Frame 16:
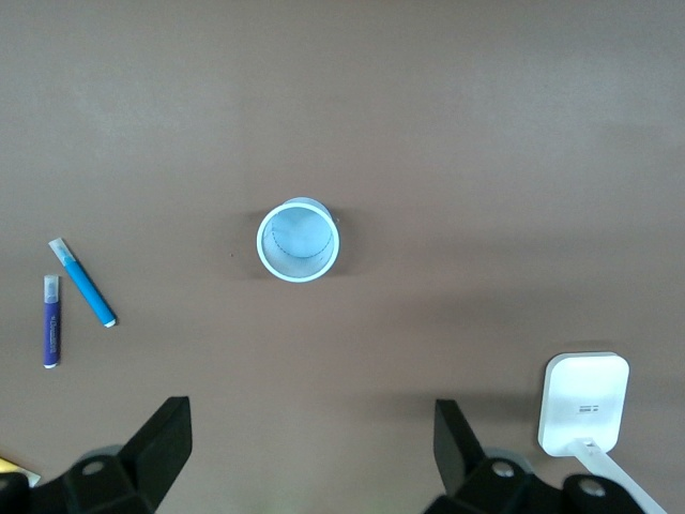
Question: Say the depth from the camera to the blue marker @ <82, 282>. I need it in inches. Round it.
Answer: 21

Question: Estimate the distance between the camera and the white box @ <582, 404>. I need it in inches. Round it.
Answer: 24

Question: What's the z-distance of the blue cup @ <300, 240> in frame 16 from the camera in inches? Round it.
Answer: 22

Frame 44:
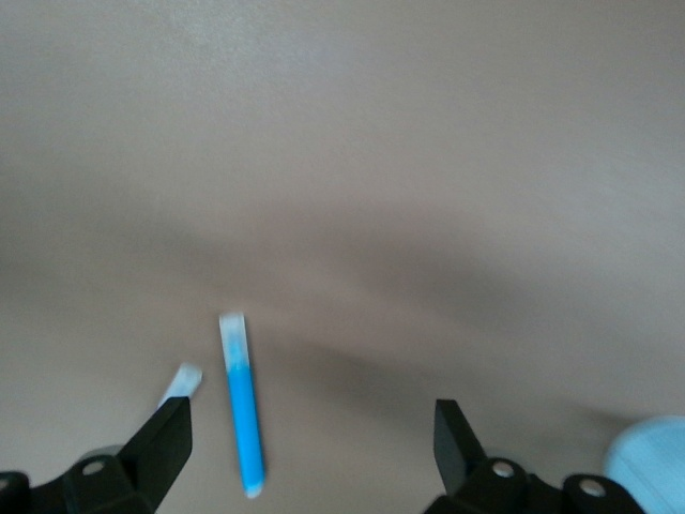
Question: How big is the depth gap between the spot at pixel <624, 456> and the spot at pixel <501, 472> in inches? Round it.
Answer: 7

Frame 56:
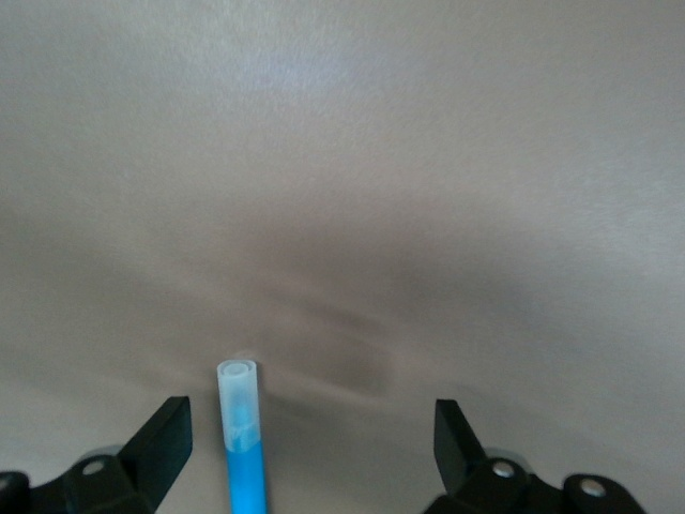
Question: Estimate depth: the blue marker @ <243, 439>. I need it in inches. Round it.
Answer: 7

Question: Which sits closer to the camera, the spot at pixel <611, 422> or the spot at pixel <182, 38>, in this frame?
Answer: spot at pixel <182, 38>

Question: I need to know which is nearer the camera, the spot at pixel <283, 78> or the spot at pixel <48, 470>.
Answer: spot at pixel <283, 78>

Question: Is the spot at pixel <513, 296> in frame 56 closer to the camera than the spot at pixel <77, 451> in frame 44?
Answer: Yes

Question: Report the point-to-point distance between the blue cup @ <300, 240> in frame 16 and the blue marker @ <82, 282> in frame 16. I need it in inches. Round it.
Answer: 12

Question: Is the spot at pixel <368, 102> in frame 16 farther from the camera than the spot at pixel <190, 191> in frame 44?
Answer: Yes

